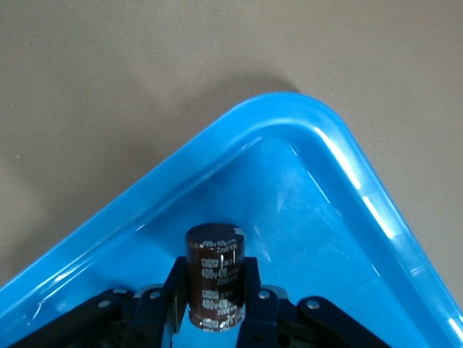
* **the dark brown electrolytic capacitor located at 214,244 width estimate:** 1.0 in
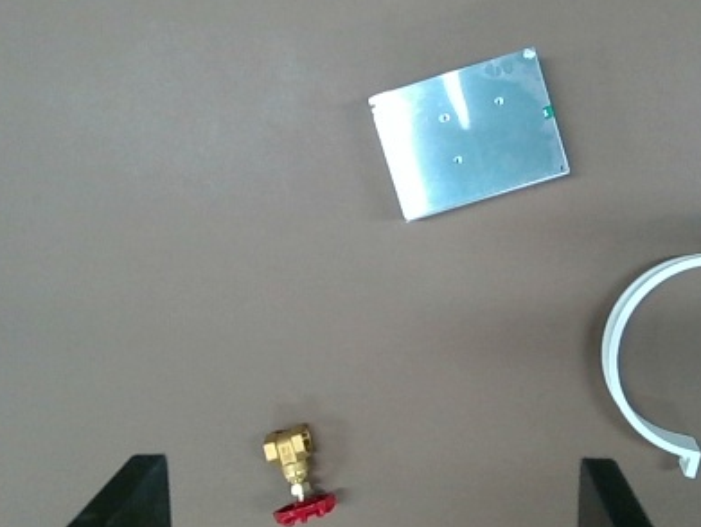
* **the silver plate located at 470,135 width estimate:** 5.1 in
